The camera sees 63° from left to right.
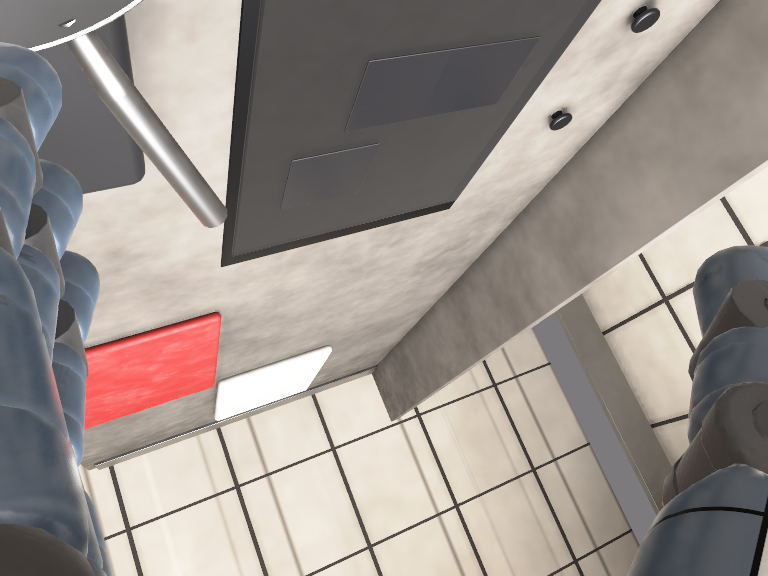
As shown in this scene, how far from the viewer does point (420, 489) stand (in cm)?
283.6

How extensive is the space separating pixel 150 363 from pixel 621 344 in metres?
2.13

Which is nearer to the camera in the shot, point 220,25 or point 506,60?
point 220,25

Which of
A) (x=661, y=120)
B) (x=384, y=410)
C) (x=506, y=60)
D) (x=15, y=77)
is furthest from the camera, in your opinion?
(x=384, y=410)

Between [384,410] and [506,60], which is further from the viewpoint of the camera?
[384,410]

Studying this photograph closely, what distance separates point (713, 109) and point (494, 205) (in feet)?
1.42

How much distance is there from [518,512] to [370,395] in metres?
0.88

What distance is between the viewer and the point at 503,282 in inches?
56.99

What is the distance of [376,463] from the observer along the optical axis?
2.83 m

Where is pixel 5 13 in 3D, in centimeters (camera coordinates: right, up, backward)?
(-18.2, 13.2, -30.1)

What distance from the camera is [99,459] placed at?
196.4 centimetres

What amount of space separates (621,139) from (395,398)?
1.46 meters

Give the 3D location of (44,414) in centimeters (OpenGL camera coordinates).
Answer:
(-3.0, -1.1, -5.5)

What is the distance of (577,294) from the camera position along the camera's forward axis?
4.082 ft

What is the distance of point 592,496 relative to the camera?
3045mm

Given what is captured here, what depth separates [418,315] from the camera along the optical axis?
6.099ft

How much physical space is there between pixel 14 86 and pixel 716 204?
7.773 feet

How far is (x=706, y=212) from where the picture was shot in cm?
217.4

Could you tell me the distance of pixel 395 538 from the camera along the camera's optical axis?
2.73m

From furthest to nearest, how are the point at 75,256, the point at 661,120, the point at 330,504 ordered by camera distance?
the point at 330,504, the point at 661,120, the point at 75,256

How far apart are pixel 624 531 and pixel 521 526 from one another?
0.55 metres

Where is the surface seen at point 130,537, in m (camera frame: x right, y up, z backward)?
(-0.994, -0.978, -2.453)

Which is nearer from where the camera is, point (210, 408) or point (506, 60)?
point (506, 60)
